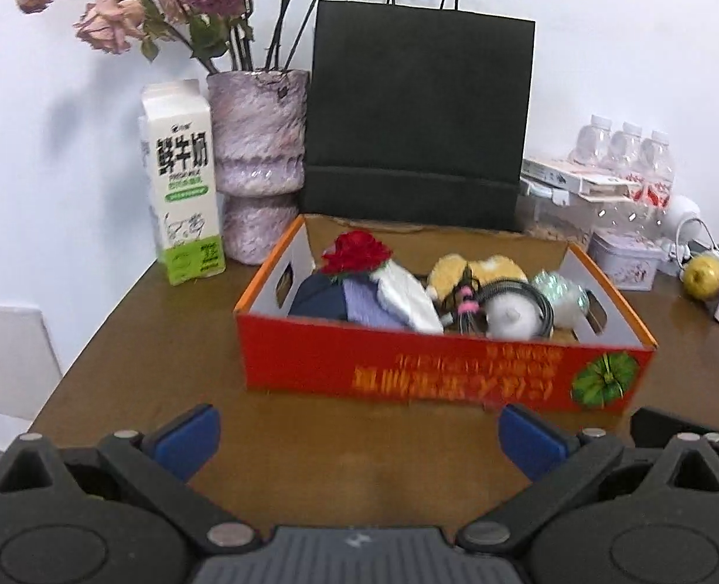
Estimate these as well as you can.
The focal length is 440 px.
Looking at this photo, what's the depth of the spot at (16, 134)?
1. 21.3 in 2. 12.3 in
1
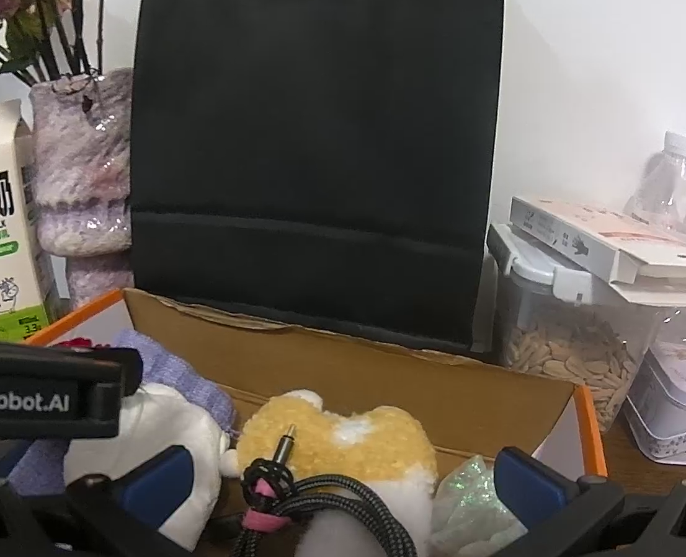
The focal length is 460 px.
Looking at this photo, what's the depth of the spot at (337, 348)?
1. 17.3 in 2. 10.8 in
2
